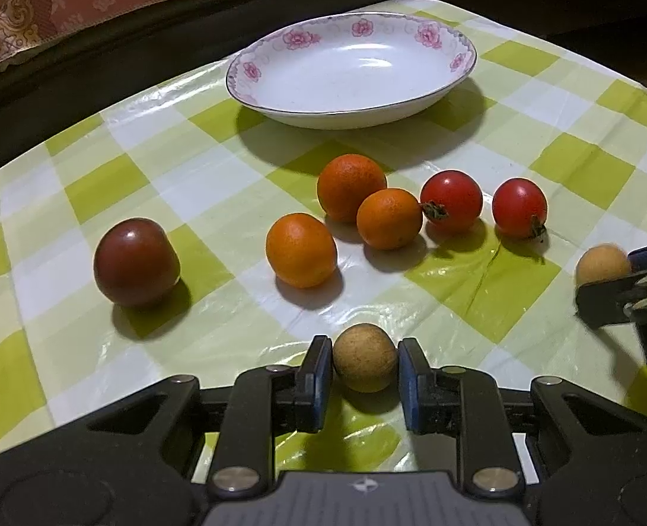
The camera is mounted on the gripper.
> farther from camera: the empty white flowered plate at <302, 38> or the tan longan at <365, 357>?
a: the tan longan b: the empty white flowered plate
b
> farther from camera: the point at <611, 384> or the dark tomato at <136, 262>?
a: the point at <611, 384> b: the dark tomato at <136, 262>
b
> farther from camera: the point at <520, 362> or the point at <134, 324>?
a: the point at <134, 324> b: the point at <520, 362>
a
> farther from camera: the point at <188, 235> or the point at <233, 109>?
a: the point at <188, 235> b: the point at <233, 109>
b
